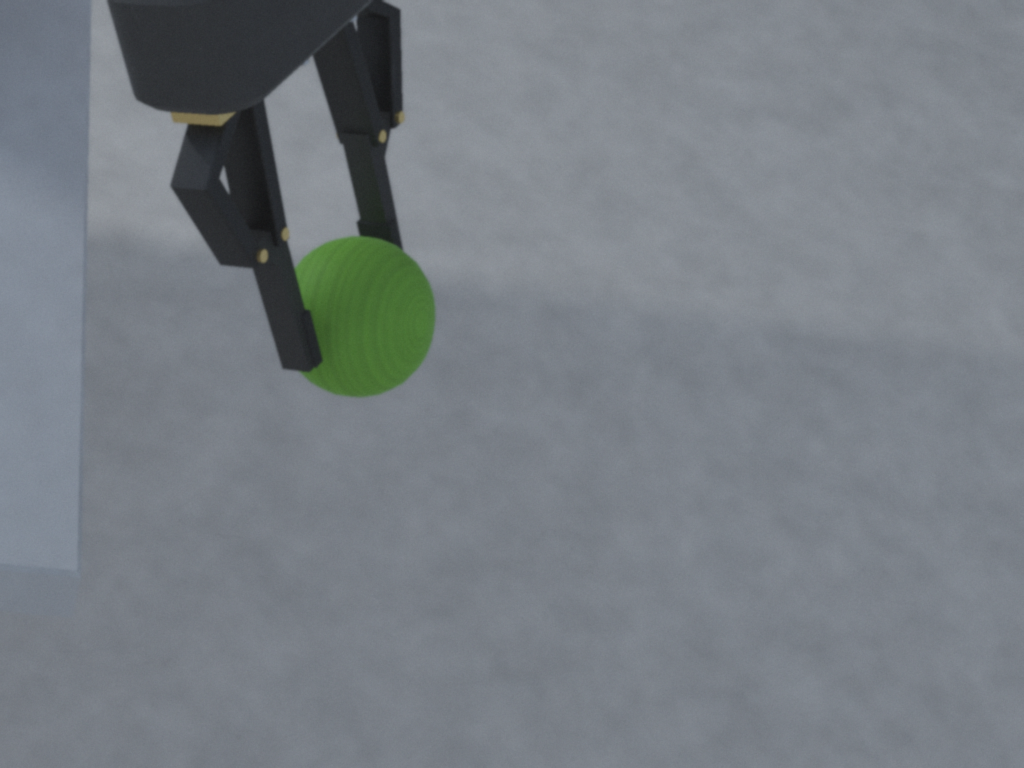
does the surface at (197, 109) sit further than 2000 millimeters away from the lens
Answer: No.
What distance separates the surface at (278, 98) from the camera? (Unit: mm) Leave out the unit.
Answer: 2374
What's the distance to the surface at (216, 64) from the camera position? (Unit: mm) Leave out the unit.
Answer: 733
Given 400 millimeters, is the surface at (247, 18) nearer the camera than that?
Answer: No.
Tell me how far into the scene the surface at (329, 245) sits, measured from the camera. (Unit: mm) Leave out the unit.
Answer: 843
